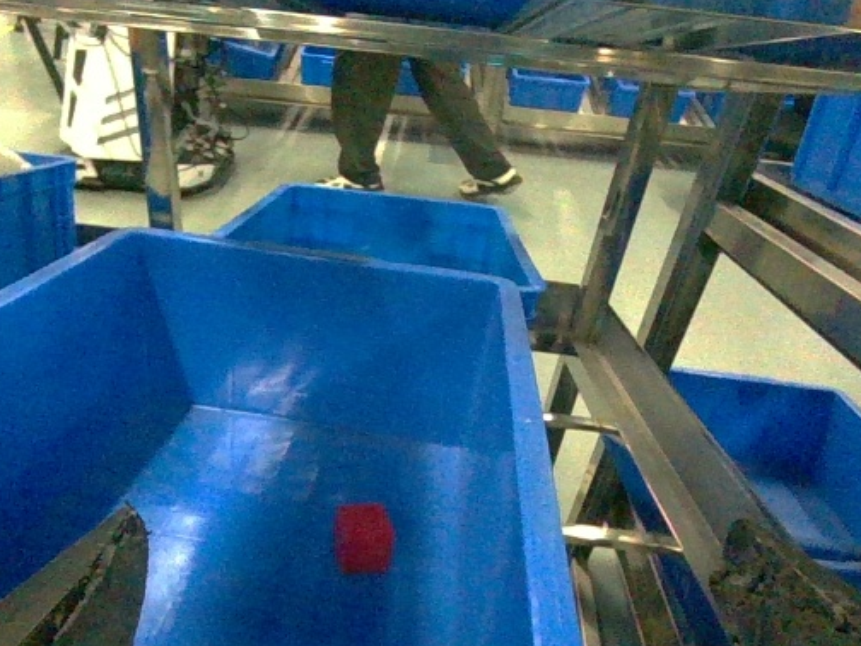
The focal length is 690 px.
- gripper aperture needed for the red magnetic block (cm)? Roughly is fine.
- about 4 centimeters
- Depth-wise, which is further back, the red magnetic block or the large deep blue crate at (354, 224)?
- the large deep blue crate
